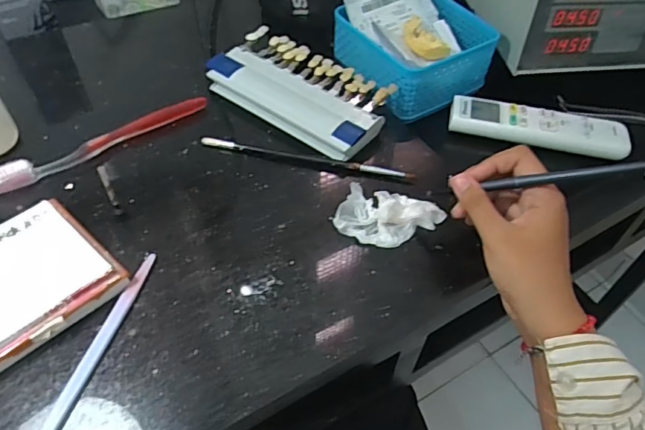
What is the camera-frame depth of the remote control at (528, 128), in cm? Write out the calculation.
Edges: (450, 112), (632, 144)
Actual size parallel to the image plane ≈ 18.6 cm
Size in the image = √((632 - 450)² + (144 - 112)²) = 185 px
Focal length ≈ 510 px
Distance from the camera = focal length × actual size / size in the image = 510 × 18.6 / 185 = 51.3 cm
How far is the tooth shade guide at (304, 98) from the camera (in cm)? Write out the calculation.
Edges: (218, 54), (375, 137)
Actual size parallel to the image plane ≈ 17.0 cm
Size in the image = √((375 - 218)² + (137 - 54)²) = 178 px
Distance from the camera = focal length × actual size / size in the image = 510 × 17.0 / 178 = 48.7 cm
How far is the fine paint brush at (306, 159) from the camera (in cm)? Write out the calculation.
Edges: (200, 140), (413, 178)
Actual size parallel to the image plane ≈ 18.8 cm
Size in the image = √((413 - 200)² + (178 - 140)²) = 216 px
Distance from the camera = focal length × actual size / size in the image = 510 × 18.8 / 216 = 44.4 cm
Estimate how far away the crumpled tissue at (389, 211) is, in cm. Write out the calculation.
Edges: (338, 204), (434, 230)
Actual size parallel to the image plane ≈ 7.9 cm
Size in the image = √((434 - 338)² + (230 - 204)²) = 99 px
Distance from the camera = focal length × actual size / size in the image = 510 × 7.9 / 99 = 40.7 cm
